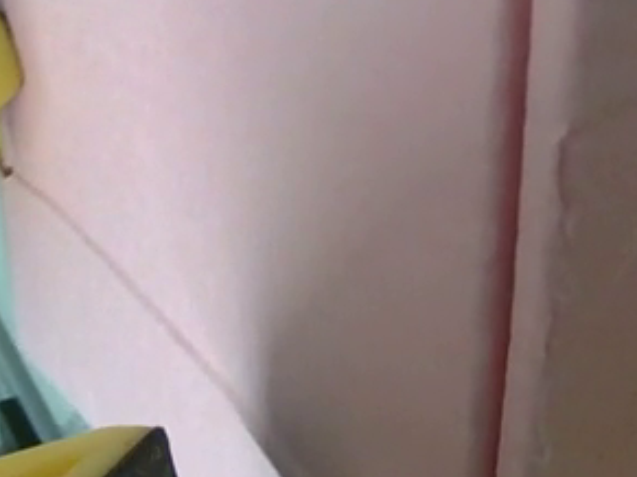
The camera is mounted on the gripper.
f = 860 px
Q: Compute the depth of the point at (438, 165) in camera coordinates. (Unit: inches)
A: 2.6 inches
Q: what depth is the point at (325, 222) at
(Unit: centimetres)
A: 8.3 centimetres
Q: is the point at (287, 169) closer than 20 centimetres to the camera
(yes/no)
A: yes
